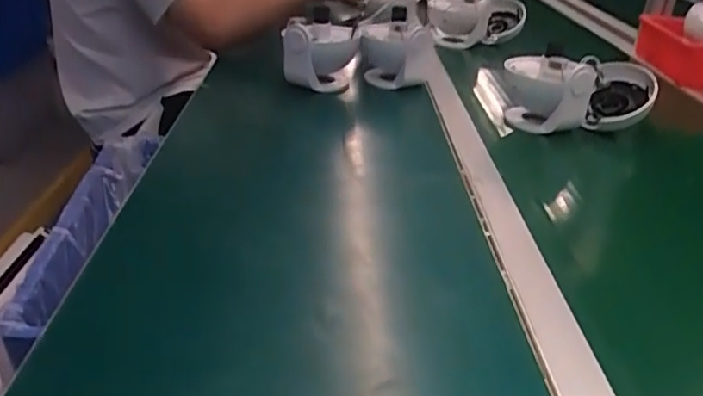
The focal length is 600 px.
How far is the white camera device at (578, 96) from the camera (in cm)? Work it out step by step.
Endpoints: (505, 83), (658, 84)
Actual size ~ 20.4 cm
Size in pixels = sqrt((658 - 505)**2 + (84 - 83)**2) = 153 px
Depth = focal length * actual size / size in pixels = 600 * 20.4 / 153 = 80.0 cm
